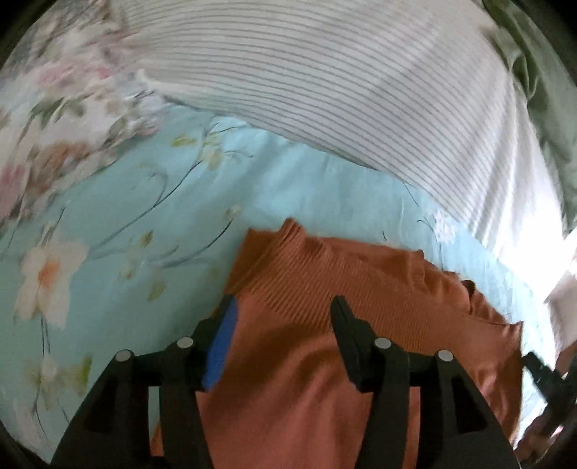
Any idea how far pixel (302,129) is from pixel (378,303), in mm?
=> That's roughly 225 mm.
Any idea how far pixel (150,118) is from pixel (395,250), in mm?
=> That's roughly 339 mm.
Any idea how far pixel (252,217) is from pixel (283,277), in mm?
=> That's roughly 67 mm.
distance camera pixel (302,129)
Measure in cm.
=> 26.4 cm or so.
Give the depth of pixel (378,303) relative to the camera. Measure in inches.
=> Roughly 7.1 in from the viewpoint.
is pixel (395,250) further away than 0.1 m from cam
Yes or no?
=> yes
